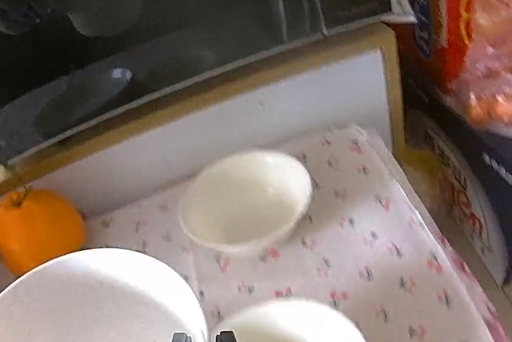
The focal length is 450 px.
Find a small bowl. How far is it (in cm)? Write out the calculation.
Location: (246, 203)
Edge pixels: (187, 234), (306, 170)
Apparent span = √((306 − 187)² + (234 − 170)²) = 135 px
Physical span ≈ 11.5 cm
Depth = focal length × physical span ÷ apparent span = 450 × 11.5 ÷ 135 = 38.3 cm
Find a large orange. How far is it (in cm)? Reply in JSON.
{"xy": [35, 228], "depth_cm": 40.2}
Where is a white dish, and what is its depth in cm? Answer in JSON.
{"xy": [85, 312], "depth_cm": 16.2}
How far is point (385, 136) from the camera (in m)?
0.506
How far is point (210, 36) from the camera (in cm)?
35.8
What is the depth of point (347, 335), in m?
0.265
